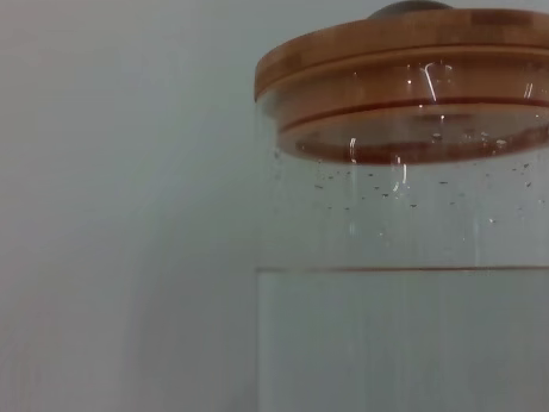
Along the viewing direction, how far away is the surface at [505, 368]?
Close to 268 millimeters.
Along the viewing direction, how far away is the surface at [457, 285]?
Close to 271 millimeters.
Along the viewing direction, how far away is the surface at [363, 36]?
Close to 265 millimeters.
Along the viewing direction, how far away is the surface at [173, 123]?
Close to 445 millimeters.
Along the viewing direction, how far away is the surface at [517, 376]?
Close to 269 millimeters.
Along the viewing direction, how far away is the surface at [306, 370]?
Close to 299 millimeters.
